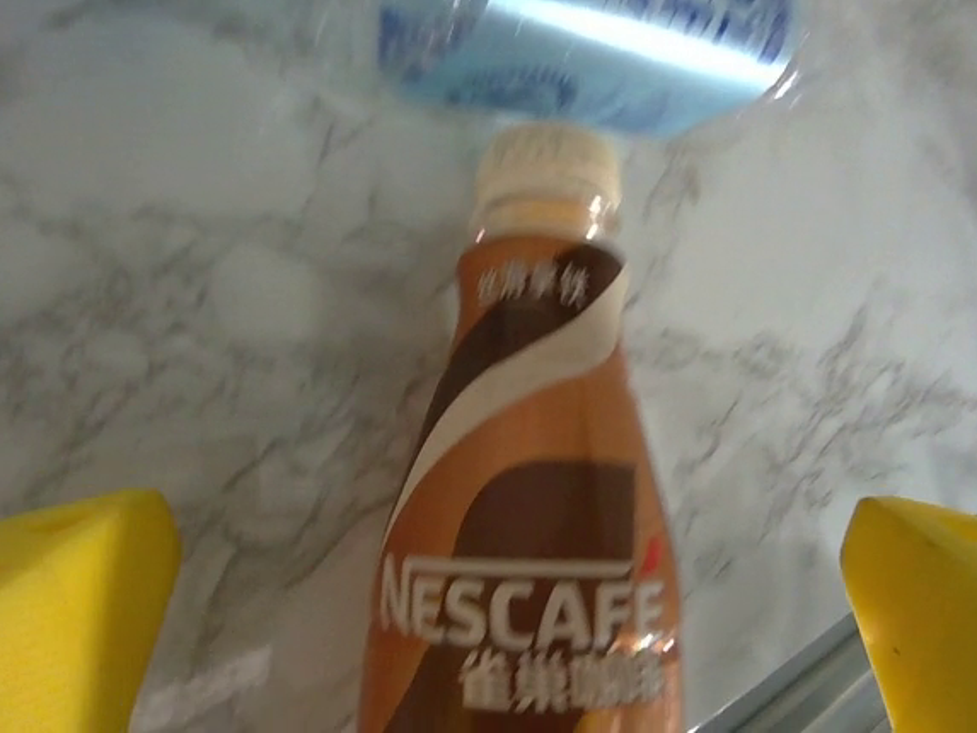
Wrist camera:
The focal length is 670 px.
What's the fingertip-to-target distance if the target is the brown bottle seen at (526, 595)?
0.6 inches
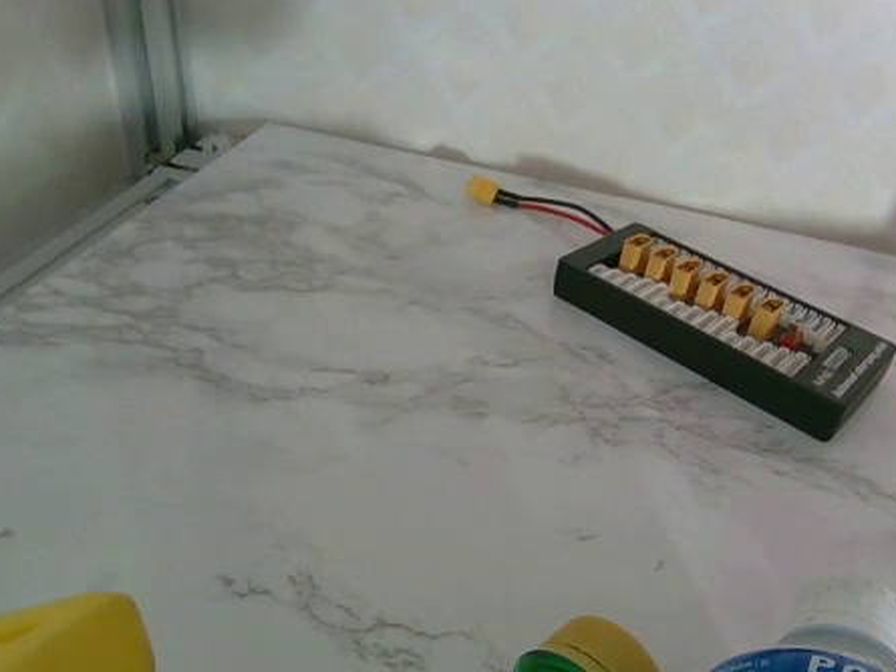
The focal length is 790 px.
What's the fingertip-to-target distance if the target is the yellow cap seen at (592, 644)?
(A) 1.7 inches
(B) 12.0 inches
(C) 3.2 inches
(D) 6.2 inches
(C) 3.2 inches
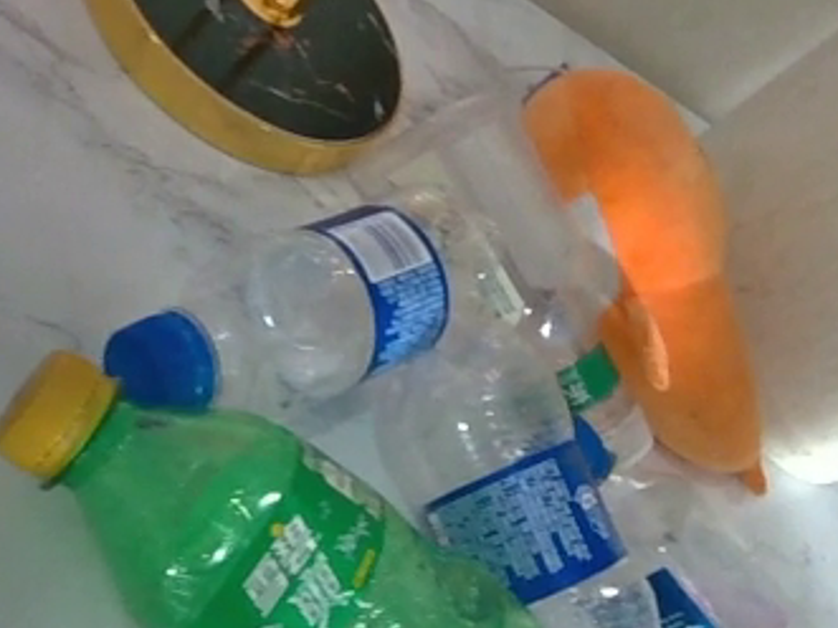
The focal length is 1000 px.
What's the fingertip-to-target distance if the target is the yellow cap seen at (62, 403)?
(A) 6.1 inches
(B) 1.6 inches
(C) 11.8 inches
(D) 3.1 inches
(A) 6.1 inches
